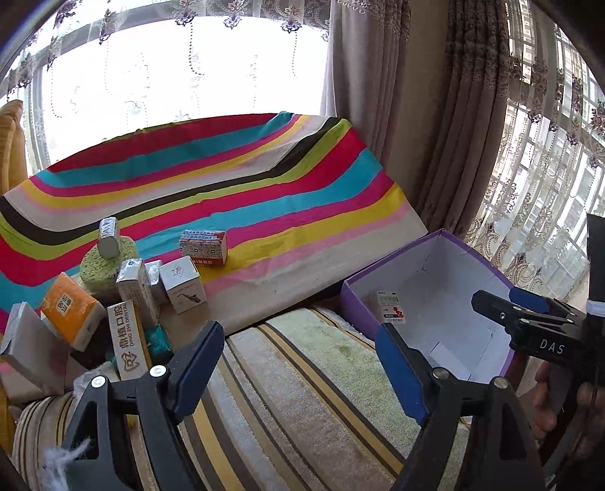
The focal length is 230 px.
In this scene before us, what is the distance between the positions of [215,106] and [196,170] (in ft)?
0.762

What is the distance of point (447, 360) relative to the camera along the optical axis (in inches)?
10.67

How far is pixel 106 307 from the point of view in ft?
0.572

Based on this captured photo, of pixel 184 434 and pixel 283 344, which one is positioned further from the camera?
pixel 283 344

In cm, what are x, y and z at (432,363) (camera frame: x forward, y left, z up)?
(27.0, -19.1, -14.6)

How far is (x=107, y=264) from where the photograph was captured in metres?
0.184

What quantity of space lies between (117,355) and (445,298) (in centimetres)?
53.7

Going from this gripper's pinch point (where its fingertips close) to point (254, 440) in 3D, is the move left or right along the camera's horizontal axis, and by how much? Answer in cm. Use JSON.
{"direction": "left", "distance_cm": 2.6}

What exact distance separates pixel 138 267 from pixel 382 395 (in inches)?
8.91

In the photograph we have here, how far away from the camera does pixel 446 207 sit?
34.04 inches

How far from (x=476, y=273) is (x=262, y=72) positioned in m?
0.804

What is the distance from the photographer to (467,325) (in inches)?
14.29

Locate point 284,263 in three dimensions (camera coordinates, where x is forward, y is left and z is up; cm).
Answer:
(30.5, 1.8, -0.3)

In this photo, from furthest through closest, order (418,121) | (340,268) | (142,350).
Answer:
(418,121), (340,268), (142,350)

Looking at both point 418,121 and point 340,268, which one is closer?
point 340,268

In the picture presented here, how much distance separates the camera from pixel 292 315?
242 mm

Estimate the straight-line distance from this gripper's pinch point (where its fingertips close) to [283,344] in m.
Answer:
0.069

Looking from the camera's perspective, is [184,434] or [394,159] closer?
[184,434]

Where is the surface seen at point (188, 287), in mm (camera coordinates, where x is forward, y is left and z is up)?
(217, 112, -27)

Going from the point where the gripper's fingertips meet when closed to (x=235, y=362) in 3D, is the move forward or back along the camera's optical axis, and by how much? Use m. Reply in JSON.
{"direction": "forward", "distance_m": 0.039}

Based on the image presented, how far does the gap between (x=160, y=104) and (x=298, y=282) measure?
0.671m

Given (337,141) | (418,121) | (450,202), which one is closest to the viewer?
(337,141)

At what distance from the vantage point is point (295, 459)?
3.79 inches

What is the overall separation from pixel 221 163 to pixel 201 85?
0.891 feet

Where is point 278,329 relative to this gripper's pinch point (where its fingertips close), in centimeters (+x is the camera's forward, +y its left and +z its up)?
(8.4, 1.8, -3.0)

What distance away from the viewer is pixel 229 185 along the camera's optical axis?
1.605 ft

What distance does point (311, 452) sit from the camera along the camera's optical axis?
10.0 cm
